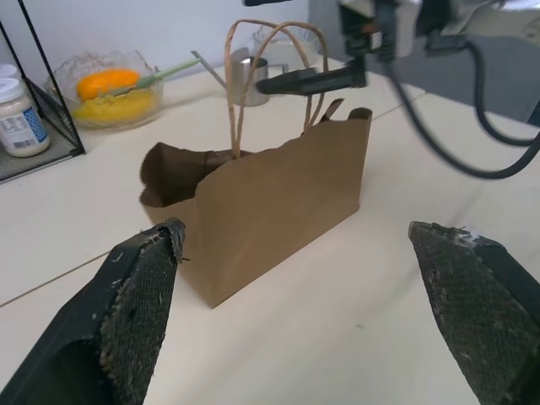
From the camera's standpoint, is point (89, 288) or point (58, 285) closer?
point (89, 288)

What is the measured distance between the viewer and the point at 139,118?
0.557m

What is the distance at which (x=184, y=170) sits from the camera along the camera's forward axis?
25.4cm

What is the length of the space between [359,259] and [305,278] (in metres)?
0.060

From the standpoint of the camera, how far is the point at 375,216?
1.242ft

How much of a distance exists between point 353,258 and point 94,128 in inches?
18.39

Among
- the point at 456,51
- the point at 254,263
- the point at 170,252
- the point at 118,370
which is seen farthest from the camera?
the point at 254,263

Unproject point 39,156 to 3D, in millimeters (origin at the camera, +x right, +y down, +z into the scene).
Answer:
(-344, -71, 489)

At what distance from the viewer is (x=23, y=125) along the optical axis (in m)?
0.457

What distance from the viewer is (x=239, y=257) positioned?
28.1 centimetres

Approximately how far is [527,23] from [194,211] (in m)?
0.265

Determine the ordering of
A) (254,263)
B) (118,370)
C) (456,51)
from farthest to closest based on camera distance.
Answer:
(254,263)
(456,51)
(118,370)

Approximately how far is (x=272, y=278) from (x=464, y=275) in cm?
25.0

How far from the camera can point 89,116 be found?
0.523 metres

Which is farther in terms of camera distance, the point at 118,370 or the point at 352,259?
the point at 352,259

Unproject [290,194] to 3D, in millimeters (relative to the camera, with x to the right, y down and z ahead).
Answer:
(18, -8, 290)

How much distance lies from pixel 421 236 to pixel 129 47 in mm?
706

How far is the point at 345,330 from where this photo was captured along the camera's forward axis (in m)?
0.274

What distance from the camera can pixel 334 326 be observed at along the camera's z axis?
10.91 inches

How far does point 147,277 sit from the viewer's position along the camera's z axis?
74 millimetres

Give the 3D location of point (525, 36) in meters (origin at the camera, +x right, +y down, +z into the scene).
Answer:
(0.185, -0.121, 0.236)

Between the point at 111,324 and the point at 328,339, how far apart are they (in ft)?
0.787

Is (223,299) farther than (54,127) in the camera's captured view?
No
